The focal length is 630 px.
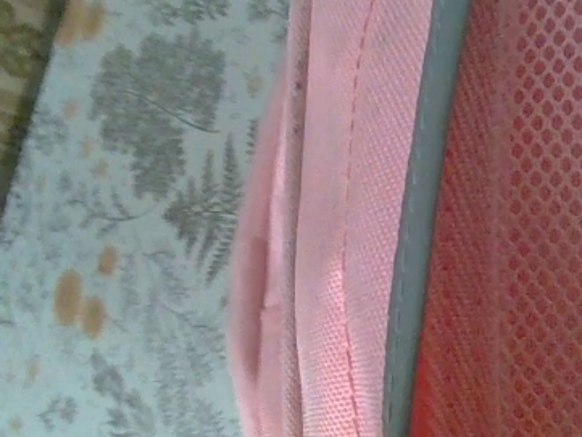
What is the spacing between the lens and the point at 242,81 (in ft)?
1.168

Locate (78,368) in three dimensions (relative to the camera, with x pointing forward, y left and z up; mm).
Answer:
(433, 140, -100)

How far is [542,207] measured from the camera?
0.308ft

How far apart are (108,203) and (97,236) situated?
0.023 metres

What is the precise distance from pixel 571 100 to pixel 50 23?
1.948 ft

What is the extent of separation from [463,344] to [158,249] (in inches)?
12.09

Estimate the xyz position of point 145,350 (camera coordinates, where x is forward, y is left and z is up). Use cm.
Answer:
(37.9, 8.4, -7.8)

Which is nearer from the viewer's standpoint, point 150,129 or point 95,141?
point 150,129

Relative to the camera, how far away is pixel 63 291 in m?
0.466

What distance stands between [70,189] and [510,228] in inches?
16.97

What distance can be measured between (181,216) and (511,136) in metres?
0.295

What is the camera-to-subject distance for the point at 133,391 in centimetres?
38.2

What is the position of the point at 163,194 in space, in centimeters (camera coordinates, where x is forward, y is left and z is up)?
(39.3, 7.4, 1.3)

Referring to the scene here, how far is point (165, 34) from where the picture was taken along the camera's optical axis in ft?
1.385

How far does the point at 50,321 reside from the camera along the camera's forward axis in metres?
0.473

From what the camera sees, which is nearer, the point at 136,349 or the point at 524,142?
the point at 524,142

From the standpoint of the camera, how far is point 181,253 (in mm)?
369

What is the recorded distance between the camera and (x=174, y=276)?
1.217 ft

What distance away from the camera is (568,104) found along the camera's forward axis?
9.3cm

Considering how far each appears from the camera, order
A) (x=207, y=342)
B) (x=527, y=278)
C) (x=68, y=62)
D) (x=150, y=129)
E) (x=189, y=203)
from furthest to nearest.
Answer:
(x=68, y=62), (x=150, y=129), (x=189, y=203), (x=207, y=342), (x=527, y=278)

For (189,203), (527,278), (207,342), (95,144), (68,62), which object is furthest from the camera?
(68,62)

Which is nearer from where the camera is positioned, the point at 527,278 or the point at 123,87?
the point at 527,278
